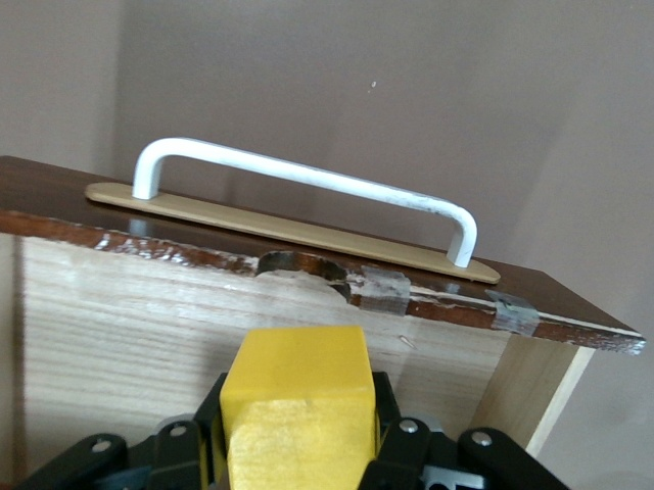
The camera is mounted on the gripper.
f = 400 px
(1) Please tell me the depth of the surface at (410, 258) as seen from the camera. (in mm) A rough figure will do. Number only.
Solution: 185
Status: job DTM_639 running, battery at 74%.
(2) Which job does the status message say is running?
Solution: DTM_639
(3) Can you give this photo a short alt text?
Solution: White handle on a dark brown wooden edge, above a yellow block
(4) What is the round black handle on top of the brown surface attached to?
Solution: It's a white bar-shaped handle, on a tan strip.
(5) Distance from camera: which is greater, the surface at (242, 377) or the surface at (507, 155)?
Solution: surface at (507, 155)
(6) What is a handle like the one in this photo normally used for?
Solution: It gives you something to grip so you can pull or lift what it's attached to.
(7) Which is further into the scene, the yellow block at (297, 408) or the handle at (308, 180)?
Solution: handle
